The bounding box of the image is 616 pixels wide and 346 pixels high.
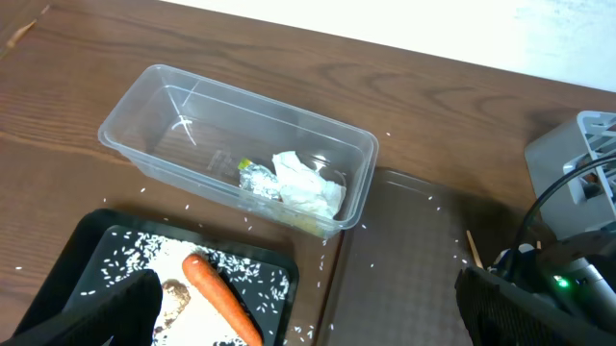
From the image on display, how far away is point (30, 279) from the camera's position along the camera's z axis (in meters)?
0.37

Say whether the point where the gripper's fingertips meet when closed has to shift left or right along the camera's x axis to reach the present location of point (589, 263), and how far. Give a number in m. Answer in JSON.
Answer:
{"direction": "right", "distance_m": 0.202}

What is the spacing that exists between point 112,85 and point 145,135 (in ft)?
0.50

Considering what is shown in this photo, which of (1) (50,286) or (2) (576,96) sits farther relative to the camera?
(2) (576,96)

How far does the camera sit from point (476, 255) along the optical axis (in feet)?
1.43

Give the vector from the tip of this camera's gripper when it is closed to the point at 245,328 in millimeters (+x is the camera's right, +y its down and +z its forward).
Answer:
(-73, 144, 262)

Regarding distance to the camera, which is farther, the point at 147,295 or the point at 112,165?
the point at 112,165

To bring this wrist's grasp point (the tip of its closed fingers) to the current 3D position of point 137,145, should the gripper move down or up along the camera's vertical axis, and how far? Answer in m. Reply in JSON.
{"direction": "up", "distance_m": 0.072}

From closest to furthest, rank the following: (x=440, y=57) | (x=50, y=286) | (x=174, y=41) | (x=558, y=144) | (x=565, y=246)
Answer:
(x=565, y=246), (x=50, y=286), (x=558, y=144), (x=174, y=41), (x=440, y=57)

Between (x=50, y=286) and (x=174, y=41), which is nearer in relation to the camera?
(x=50, y=286)

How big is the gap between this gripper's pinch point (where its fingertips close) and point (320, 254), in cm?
33.3

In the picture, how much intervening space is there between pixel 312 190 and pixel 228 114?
16.6 cm

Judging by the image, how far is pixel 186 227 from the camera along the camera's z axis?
419 mm

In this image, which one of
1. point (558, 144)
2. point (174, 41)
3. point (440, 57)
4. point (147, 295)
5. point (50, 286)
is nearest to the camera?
point (147, 295)

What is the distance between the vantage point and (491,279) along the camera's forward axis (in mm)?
82

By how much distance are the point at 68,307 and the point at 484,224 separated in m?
0.55

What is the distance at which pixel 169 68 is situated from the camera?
0.41m

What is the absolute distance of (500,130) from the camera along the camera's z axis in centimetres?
54.3

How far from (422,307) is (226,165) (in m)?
0.33

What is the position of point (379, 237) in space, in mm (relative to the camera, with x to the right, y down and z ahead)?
(96, 90, 435)

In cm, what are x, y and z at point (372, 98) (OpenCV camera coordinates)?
(11.0, -13.1, 54.9)

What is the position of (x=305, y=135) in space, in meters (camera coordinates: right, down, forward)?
(-0.007, -0.052, 0.436)

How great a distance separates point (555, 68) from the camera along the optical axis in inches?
23.24

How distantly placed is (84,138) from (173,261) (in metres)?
0.24

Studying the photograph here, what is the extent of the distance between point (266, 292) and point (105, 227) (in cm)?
22.4

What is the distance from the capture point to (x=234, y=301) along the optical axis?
36.7 centimetres

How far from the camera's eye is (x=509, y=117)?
55.8cm
